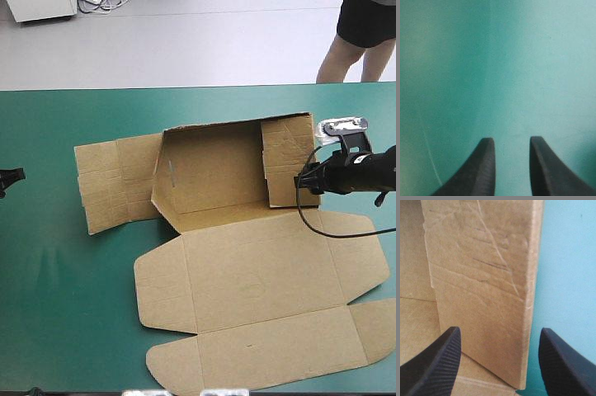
(1) What is the distance between the surface at (407, 50) and the cover at (577, 58), measured point to point? Reply in plain English.
Solution: 18.6 cm
(2) Depth check: is the cover at (577, 58) in front of the surface at (469, 145) from the camera's point of view?
Solution: no
(3) How far are the surface at (508, 155) and the surface at (508, 39) from each other? Reply in plain English.
Solution: About 12.8 cm, straight-line.
(4) Has the surface at (508, 155) got more than 10 cm of space between it and the camera?
Solution: yes
(5) Using depth, how far is the surface at (521, 81) from the surface at (550, 4)? Reply in plain English.
Solution: Approximately 11.1 cm.
